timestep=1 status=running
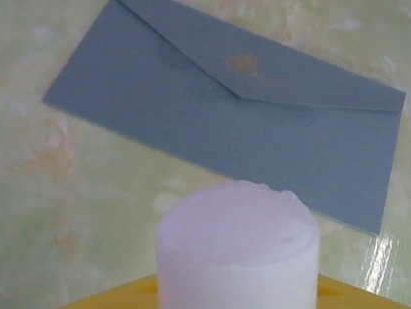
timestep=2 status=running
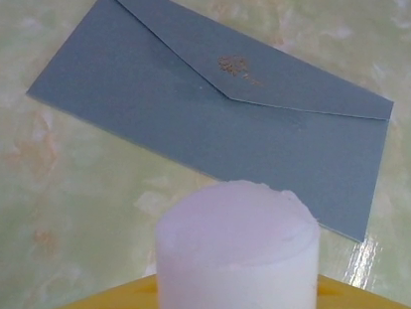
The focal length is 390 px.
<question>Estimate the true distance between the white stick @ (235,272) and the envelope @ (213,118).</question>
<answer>7.9 inches</answer>
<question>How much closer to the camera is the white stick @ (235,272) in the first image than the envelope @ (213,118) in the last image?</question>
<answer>7.8 inches</answer>
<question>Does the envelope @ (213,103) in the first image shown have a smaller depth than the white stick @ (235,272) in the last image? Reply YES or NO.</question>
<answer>NO</answer>
